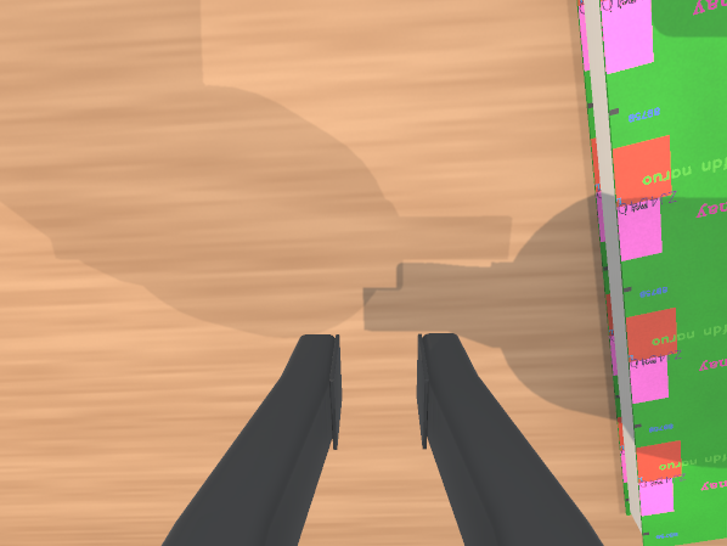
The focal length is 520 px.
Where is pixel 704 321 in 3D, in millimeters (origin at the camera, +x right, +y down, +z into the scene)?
(106, 15, 160)

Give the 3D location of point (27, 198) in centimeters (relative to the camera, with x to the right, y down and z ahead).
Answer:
(-11.0, -2.4, 17.2)

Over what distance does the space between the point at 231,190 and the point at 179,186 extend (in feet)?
0.055

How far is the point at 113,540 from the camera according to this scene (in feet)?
0.774

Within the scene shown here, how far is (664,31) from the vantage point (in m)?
0.128

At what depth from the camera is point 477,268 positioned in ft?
0.573

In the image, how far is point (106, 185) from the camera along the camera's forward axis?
16.9 cm

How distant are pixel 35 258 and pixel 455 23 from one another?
6.18 inches

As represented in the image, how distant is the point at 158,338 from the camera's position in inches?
7.54

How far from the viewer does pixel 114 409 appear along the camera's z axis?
20.6cm

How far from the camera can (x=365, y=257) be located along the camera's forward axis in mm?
175

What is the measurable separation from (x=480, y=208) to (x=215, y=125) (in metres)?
0.087

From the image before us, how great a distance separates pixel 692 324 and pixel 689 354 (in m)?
0.011

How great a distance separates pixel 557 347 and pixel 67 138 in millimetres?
177

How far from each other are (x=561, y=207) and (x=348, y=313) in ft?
0.260

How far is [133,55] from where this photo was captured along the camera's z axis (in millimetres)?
153

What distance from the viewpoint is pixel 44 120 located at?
161 millimetres

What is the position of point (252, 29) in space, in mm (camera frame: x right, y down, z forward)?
(-32, -69, 148)
